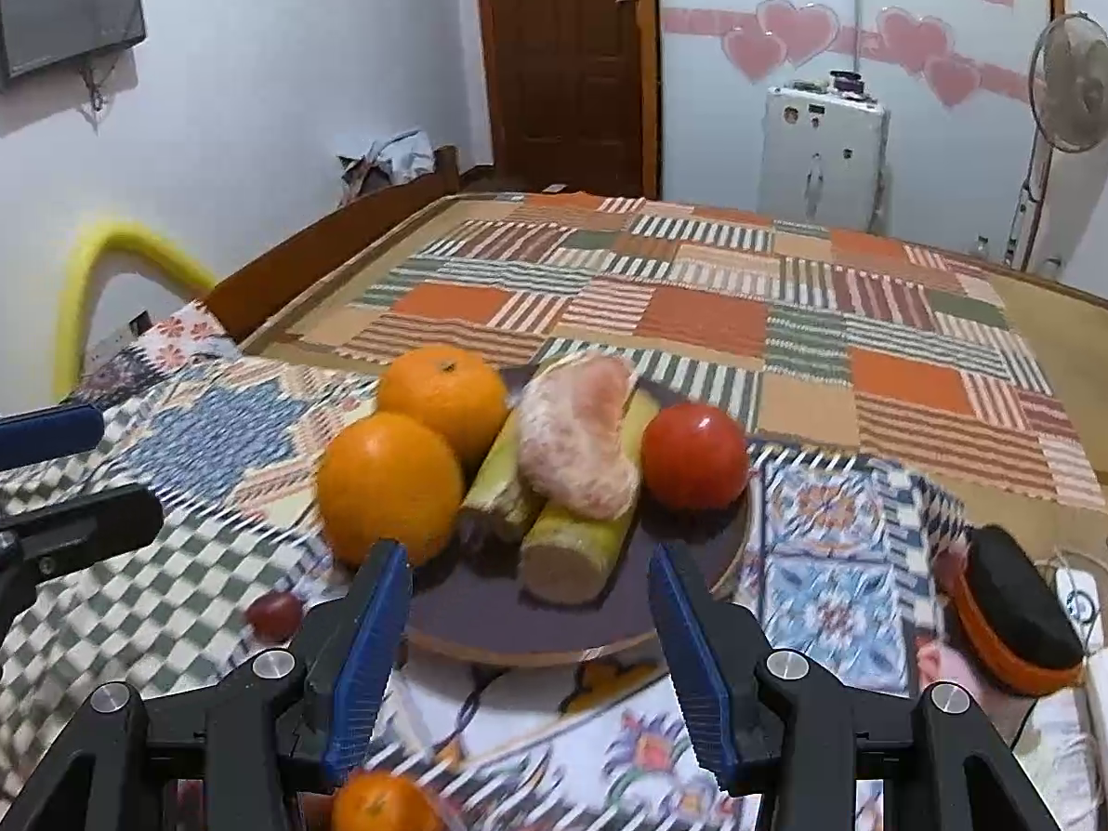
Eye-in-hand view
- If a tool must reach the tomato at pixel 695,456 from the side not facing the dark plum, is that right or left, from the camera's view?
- Right.
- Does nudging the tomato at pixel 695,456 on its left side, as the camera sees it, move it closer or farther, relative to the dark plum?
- Farther.
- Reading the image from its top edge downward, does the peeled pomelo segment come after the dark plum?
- No.
